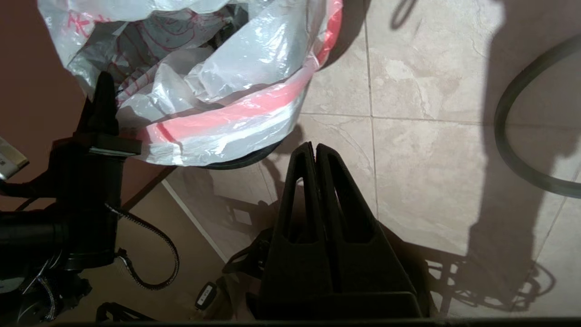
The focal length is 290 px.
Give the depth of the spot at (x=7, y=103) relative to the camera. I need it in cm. 57.1
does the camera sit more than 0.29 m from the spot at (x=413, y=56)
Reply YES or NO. YES.
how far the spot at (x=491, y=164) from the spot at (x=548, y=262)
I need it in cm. 25.2
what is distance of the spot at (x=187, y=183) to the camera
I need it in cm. 104.3
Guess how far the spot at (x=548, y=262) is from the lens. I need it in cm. 55.3
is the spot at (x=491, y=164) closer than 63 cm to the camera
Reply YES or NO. YES.
